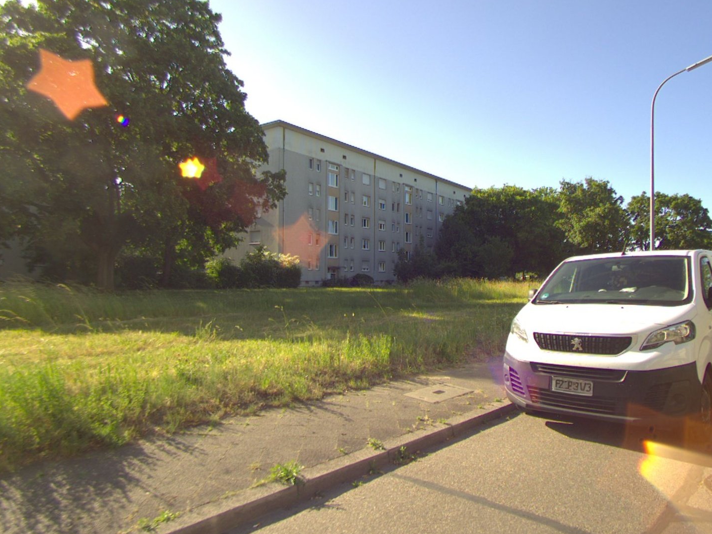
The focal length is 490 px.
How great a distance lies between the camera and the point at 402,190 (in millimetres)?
68911

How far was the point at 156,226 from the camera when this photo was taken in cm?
2037

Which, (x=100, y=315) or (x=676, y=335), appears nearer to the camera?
(x=676, y=335)

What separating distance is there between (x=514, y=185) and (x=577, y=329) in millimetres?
64037

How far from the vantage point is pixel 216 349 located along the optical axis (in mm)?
7717

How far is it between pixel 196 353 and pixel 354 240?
5331 cm

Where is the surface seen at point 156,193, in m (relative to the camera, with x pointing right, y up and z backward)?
(-8.43, 2.99, -21.05)

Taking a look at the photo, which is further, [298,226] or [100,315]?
[298,226]

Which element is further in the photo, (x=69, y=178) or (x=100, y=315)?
(x=69, y=178)

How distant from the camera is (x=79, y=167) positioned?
1901 cm

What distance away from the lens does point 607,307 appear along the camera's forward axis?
16.2 ft

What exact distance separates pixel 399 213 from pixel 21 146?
52526 mm

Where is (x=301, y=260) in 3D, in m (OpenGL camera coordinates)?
(-5.84, 0.61, -52.60)

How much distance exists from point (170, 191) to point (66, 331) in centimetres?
1175

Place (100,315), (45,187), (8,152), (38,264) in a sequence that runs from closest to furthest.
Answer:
(100,315) → (45,187) → (8,152) → (38,264)

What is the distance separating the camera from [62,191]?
68.0 feet

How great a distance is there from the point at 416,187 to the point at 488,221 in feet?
39.3

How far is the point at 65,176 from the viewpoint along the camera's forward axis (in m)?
19.4

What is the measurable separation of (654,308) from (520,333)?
1.30 metres

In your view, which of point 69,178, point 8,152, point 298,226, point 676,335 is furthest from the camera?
point 298,226

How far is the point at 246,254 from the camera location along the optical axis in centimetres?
4450

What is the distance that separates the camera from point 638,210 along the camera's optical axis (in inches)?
3060

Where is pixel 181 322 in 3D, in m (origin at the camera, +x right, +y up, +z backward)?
(-4.11, -1.26, -11.68)
